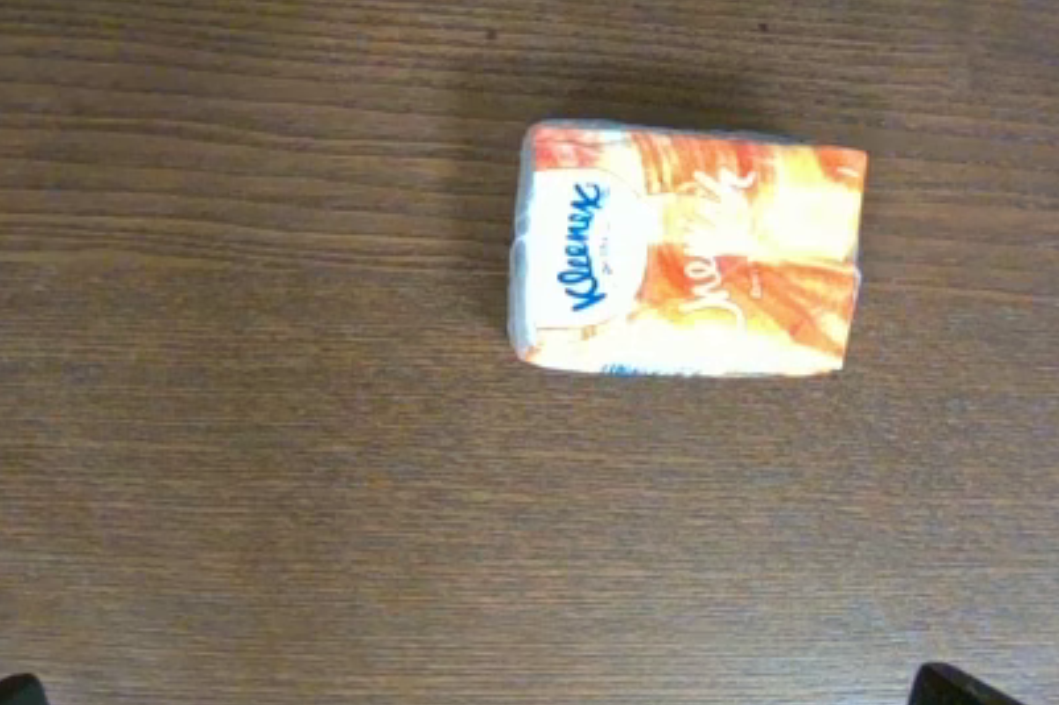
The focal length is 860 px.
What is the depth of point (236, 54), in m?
0.203
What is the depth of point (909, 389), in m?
0.220
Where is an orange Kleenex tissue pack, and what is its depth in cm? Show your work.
Location: (685, 252)
Edge pixels: (516, 241), (853, 265)
Size in the image = sqrt((853 - 516)^2 + (265 - 241)^2) = 338 px
Real size ≈ 7.6 cm
Distance from the camera = focal length * real size / size in the image = 860 * 7.6 / 338 = 19.3 cm
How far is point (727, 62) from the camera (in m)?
0.210
